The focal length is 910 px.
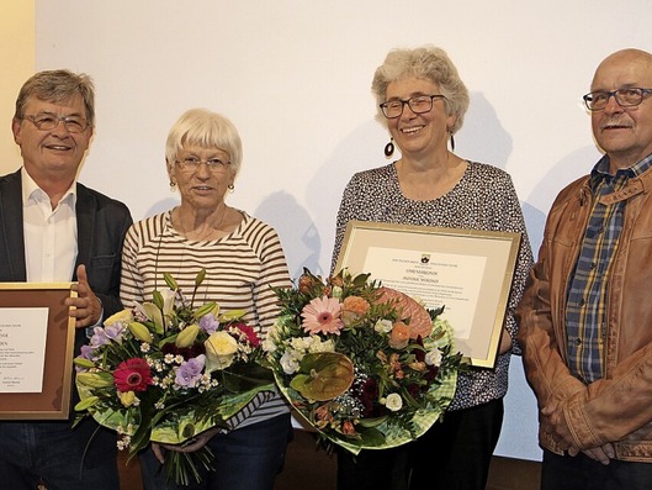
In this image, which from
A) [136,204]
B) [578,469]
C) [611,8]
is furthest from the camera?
[136,204]

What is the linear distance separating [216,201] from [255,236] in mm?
174

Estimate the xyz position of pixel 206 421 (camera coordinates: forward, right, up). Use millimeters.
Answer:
(2536, -335, -494)

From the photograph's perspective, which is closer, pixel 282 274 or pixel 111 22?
pixel 282 274

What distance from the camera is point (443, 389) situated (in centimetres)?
252

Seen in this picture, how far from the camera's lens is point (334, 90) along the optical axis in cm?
386

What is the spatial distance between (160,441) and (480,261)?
43.4 inches

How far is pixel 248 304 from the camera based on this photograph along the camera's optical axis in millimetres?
2900

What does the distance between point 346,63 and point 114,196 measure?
130cm

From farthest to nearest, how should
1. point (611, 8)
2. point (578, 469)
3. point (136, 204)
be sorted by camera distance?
point (136, 204)
point (611, 8)
point (578, 469)

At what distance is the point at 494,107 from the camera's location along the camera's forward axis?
358 centimetres

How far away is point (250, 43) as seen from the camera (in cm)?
403

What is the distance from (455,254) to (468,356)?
327mm

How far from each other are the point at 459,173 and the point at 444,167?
55 mm

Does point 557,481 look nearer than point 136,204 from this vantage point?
Yes

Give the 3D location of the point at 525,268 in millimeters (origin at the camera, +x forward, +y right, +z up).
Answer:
(2971, 651, -76)

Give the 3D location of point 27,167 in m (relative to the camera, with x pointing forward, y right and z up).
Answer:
(3.17, -1.05, 0.27)

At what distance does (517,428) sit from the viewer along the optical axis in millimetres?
3567

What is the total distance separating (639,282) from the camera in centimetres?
257

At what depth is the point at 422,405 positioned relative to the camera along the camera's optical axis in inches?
95.4

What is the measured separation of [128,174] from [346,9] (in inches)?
50.5

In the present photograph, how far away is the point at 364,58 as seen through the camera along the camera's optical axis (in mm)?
3805
